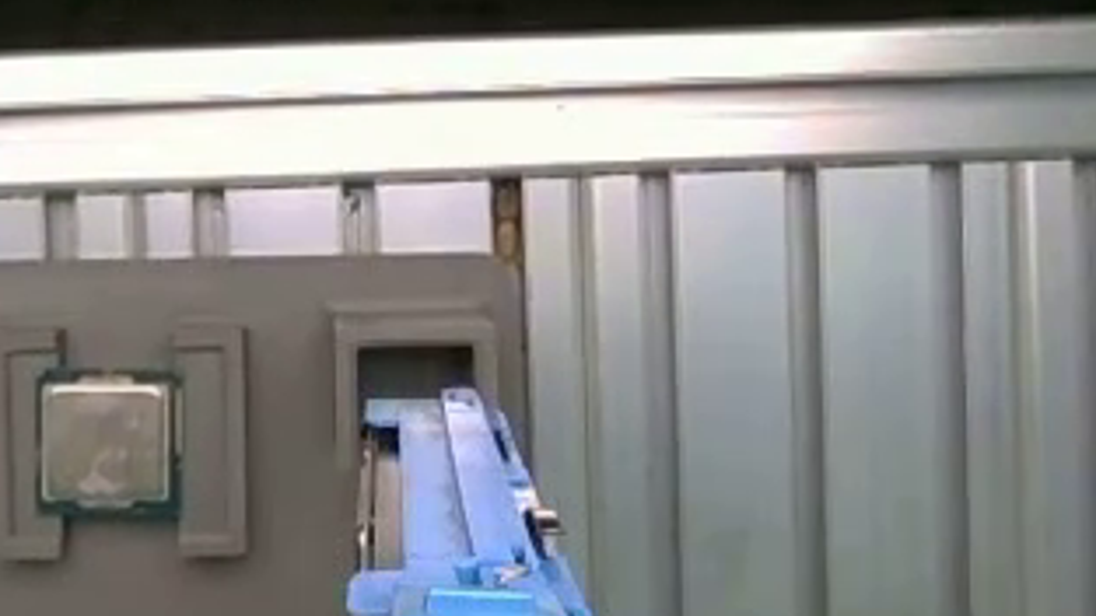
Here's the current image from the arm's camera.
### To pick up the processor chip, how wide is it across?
3.4 cm

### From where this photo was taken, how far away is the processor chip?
35.0 cm

